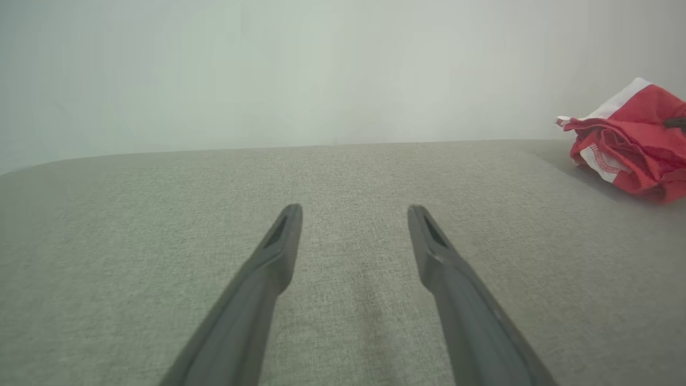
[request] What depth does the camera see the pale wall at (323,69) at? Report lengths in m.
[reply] 0.470 metres
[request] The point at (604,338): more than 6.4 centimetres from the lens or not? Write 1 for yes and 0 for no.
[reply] 1
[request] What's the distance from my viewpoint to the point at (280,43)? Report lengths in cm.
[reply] 43.7 centimetres
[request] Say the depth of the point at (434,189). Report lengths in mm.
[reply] 251 millimetres
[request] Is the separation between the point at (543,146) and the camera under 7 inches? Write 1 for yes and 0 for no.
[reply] 0
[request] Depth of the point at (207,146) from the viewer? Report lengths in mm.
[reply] 496 millimetres
